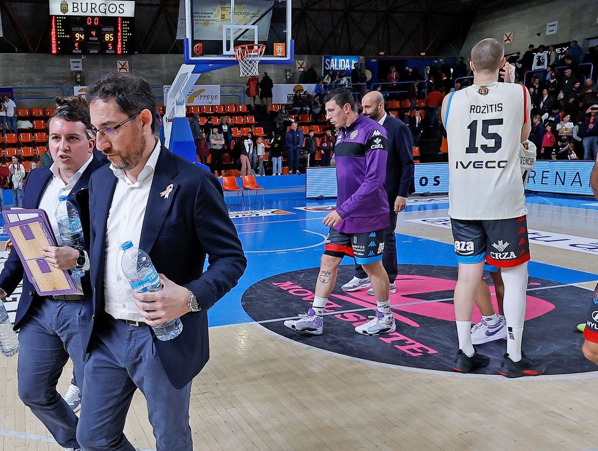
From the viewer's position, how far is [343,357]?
526 cm

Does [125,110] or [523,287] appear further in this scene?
[523,287]

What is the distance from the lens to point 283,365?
203 inches

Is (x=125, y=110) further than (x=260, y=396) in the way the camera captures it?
No

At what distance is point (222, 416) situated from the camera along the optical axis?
13.9 feet

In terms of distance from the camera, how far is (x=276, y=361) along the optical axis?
5241 millimetres

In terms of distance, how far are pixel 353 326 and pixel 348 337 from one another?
35 cm

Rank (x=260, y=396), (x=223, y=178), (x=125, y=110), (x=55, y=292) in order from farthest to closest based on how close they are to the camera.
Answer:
(x=223, y=178) → (x=260, y=396) → (x=55, y=292) → (x=125, y=110)

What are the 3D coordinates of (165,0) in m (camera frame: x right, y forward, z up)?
(-5.16, 27.52, 8.71)

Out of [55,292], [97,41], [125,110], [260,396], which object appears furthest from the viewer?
[97,41]

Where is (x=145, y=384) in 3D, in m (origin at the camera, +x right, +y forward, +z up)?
(-0.58, 2.56, -0.61)

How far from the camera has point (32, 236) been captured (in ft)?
9.22

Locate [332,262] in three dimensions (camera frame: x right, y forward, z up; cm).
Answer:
(29, 579, -33)

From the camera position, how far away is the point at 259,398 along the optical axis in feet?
14.7

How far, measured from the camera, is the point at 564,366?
483 cm

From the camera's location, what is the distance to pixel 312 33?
29580 mm

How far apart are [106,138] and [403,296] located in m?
5.14

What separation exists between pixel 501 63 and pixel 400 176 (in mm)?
2256

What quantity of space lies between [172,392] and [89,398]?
371mm

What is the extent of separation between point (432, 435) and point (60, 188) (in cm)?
243

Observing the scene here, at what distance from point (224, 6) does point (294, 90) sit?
13.3 meters

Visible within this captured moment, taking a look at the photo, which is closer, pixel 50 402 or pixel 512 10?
pixel 50 402

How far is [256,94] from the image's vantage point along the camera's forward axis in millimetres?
26713
